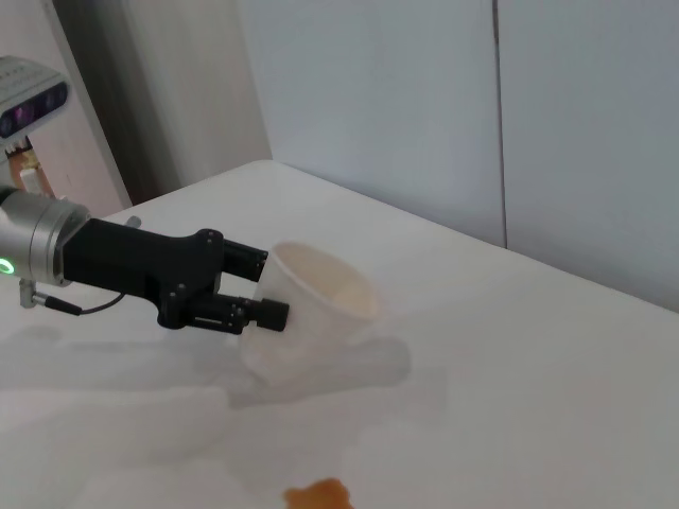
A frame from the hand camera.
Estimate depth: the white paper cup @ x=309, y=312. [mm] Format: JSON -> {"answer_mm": 402}
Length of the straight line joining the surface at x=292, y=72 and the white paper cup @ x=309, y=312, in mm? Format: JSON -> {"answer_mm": 454}
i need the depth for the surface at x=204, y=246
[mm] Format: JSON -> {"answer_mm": 397}
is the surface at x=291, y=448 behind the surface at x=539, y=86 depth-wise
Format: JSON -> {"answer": false}
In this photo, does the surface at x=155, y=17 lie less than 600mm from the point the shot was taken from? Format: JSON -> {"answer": false}
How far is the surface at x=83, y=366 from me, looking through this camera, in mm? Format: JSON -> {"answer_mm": 537}
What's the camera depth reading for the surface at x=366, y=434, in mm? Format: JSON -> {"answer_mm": 419}
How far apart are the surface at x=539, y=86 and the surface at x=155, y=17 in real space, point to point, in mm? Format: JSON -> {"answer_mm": 1116}
